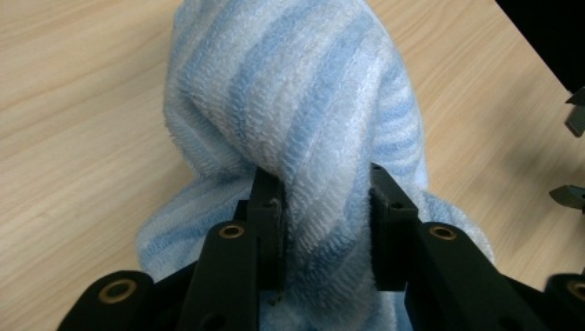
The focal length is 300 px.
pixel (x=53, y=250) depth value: 15.6 cm
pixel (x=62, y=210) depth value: 16.1 cm
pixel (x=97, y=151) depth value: 17.3 cm
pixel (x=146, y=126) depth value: 18.5 cm
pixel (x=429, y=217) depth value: 10.4 cm
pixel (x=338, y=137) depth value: 8.3 cm
